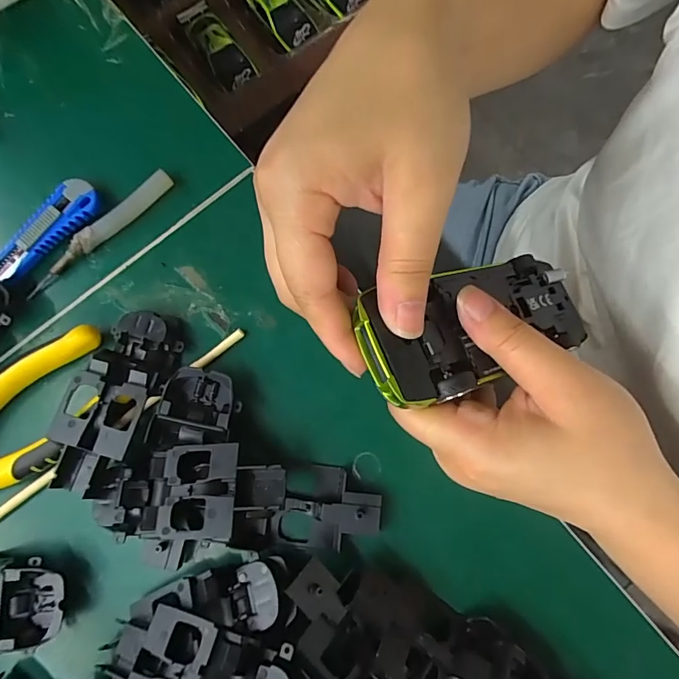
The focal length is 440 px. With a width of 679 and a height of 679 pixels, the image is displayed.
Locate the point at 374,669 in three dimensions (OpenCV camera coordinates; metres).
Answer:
(0.017, 0.159, 0.209)

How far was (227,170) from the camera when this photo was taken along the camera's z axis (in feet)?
0.90

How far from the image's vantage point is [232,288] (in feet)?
0.86

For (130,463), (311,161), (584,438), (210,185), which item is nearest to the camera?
(311,161)

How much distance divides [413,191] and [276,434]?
158 mm

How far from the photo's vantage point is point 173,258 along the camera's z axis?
0.876 feet

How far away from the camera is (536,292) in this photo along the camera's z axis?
212 millimetres

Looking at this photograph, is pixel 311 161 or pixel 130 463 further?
pixel 130 463

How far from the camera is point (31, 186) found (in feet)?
0.91

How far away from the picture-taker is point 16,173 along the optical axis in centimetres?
27.9

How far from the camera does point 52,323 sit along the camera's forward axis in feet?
0.86

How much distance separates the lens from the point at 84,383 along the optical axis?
9.16 inches

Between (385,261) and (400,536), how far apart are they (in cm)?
15.6

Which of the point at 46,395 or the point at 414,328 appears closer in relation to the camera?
the point at 414,328

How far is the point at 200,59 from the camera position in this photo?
0.52 metres

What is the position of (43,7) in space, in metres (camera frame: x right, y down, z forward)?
(-0.201, -0.225, 0.300)

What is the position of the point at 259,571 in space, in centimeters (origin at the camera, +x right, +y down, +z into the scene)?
(-3.9, 11.4, 21.4)

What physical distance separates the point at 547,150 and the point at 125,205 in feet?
3.78

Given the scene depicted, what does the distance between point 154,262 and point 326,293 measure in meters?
0.15

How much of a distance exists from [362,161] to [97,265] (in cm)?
20.0

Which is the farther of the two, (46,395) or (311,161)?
(46,395)

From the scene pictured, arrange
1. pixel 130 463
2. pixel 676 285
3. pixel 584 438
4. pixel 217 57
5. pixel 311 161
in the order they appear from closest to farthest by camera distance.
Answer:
1. pixel 311 161
2. pixel 584 438
3. pixel 676 285
4. pixel 130 463
5. pixel 217 57

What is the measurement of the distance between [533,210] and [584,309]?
0.12m
